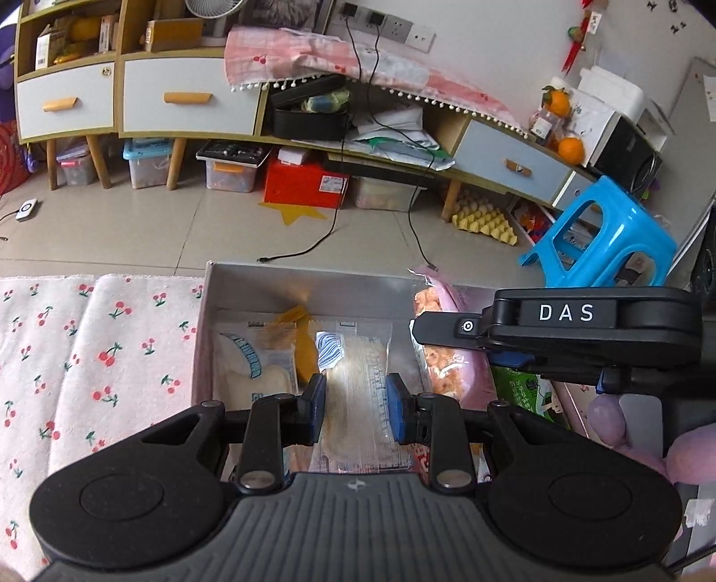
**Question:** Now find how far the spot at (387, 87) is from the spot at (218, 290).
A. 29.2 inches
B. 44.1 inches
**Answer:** A. 29.2 inches

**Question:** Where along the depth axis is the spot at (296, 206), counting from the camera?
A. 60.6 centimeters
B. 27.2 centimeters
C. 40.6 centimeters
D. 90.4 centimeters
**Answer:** D. 90.4 centimeters

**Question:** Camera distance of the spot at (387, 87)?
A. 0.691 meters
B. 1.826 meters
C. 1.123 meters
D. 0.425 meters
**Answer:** A. 0.691 meters

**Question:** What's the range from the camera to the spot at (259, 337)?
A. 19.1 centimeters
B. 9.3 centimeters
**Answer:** A. 19.1 centimeters

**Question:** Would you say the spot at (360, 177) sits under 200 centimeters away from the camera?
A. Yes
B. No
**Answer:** A. Yes

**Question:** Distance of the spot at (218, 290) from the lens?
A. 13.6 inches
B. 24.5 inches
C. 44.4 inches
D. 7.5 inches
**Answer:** D. 7.5 inches

